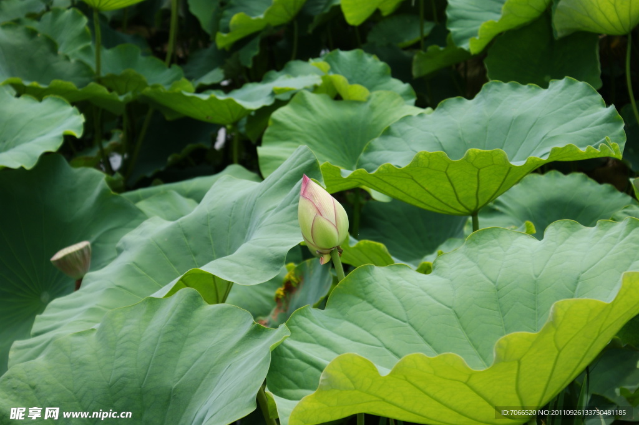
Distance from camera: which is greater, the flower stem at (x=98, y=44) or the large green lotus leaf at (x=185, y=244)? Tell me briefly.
My answer is the flower stem.

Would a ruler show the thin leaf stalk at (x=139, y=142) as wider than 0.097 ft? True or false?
false

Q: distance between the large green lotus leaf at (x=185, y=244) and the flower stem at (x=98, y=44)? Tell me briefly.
Just about 2.1 ft.

